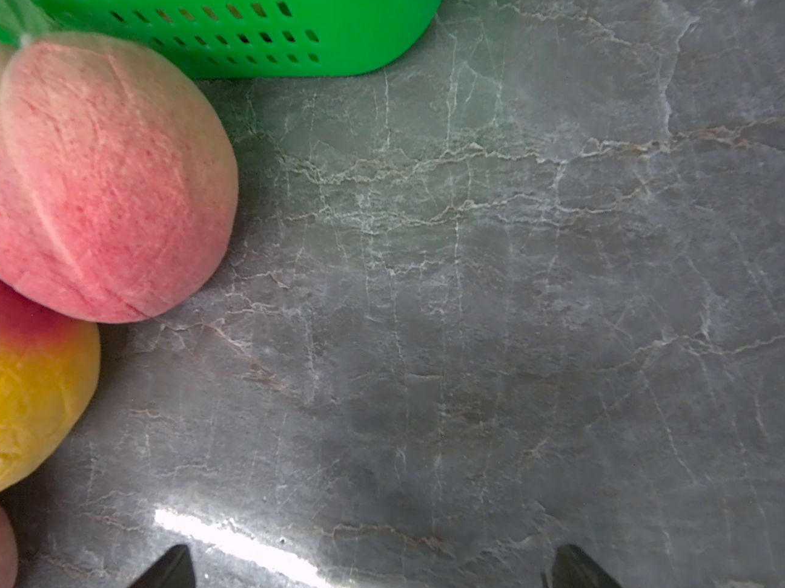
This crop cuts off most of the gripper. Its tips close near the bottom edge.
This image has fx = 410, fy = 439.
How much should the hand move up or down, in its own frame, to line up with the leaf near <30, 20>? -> up by 4.3 in
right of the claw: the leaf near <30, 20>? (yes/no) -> no
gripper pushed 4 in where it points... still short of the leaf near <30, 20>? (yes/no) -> no
